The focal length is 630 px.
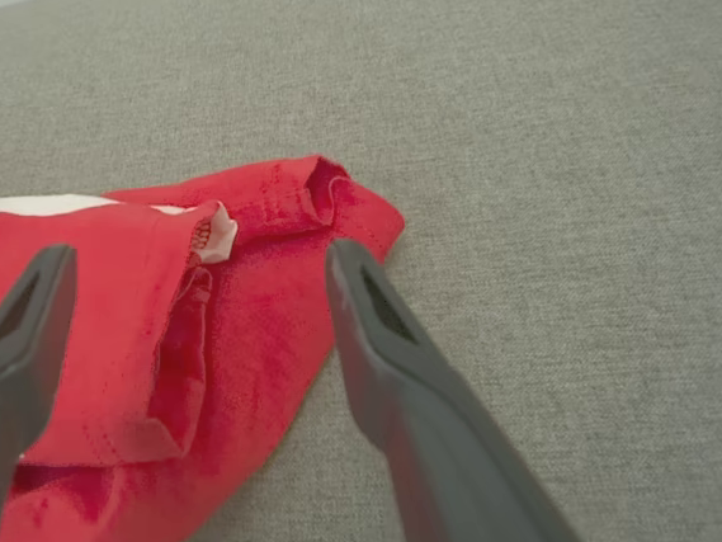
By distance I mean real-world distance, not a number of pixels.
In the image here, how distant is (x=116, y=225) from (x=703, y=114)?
8.07 inches

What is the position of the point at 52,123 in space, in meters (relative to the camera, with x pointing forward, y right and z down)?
(0.279, -0.150, -0.073)

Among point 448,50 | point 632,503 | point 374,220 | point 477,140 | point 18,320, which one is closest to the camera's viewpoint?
point 18,320

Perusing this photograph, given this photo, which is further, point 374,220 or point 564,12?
point 564,12

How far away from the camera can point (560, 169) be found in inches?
9.11

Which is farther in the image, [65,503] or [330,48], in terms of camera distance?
[330,48]

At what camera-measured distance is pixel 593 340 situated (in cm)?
19.6

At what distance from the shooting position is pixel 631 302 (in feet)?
0.66

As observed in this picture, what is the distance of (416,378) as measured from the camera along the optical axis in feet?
0.28

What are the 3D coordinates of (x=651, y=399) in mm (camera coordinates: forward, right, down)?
(187, 76, 34)

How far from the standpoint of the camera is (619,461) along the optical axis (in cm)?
17.9

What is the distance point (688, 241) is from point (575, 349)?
0.05 m

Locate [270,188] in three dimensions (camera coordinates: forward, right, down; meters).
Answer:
(0.190, -0.028, -0.026)

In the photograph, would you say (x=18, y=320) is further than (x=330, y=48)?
No

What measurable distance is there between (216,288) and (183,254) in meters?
0.03

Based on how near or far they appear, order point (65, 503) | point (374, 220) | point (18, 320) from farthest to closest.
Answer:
1. point (374, 220)
2. point (65, 503)
3. point (18, 320)

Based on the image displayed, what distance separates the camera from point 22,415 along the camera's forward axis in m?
0.08

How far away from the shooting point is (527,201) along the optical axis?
0.737 ft

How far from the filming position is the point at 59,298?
0.09m

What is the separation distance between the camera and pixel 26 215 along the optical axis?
190 millimetres

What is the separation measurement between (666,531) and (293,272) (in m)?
0.11

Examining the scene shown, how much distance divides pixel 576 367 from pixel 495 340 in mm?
22
